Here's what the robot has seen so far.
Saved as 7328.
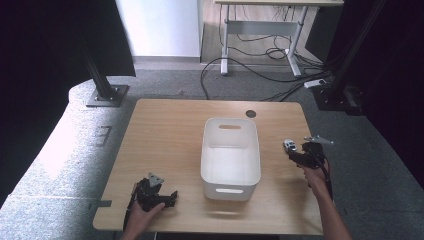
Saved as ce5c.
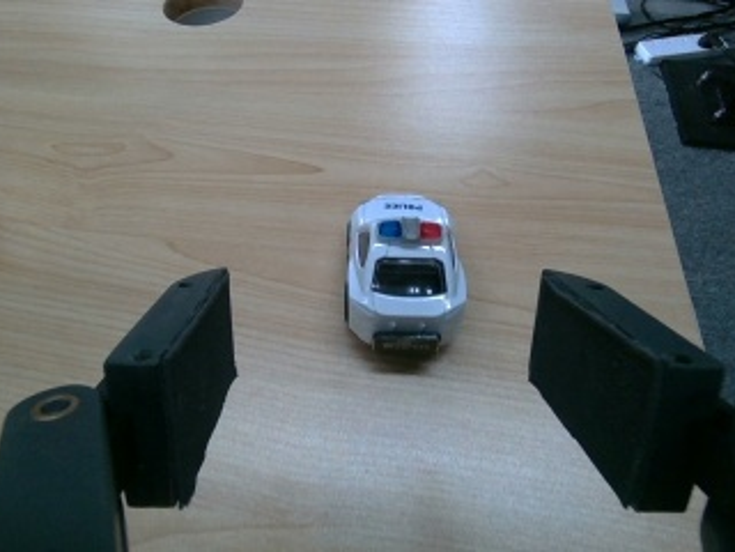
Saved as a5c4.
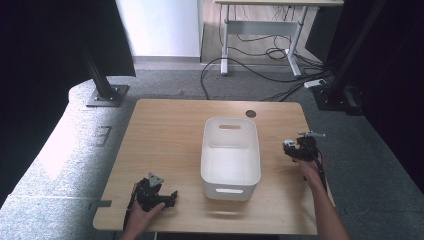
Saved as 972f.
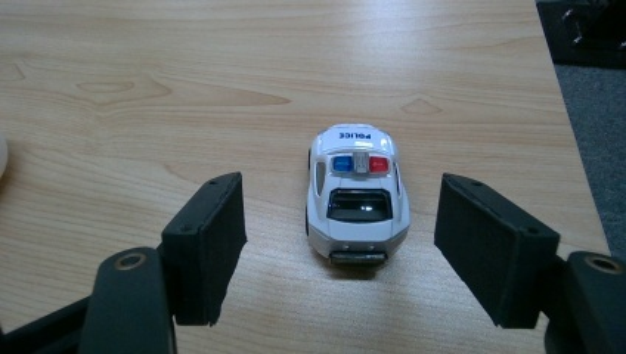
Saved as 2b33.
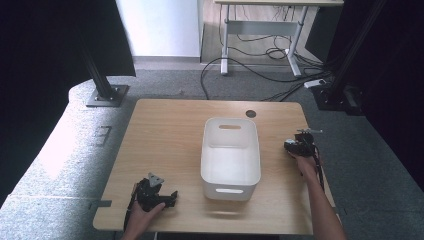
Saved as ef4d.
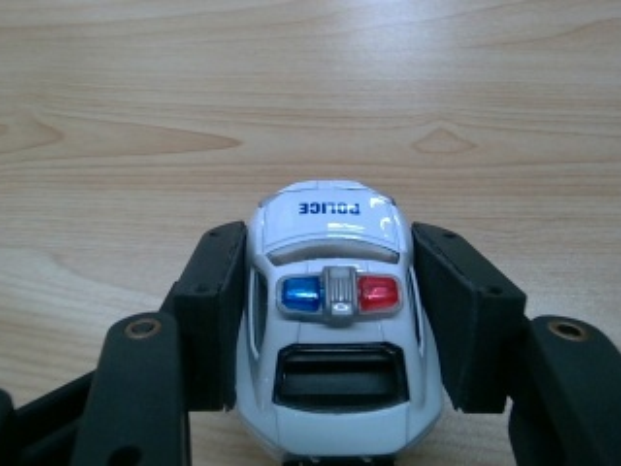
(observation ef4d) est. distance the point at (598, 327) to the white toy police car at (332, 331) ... 10 centimeters.
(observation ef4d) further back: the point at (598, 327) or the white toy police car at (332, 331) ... The point at (598, 327).
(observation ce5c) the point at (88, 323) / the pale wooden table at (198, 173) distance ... 8 centimeters.
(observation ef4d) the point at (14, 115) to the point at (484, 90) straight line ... 19 centimeters.
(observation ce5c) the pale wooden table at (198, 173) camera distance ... 23 centimeters.
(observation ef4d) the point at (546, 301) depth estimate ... 13 centimeters.
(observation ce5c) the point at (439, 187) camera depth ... 23 centimeters.
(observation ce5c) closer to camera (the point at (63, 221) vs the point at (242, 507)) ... The point at (242, 507).
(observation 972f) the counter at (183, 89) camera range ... 19 centimeters.
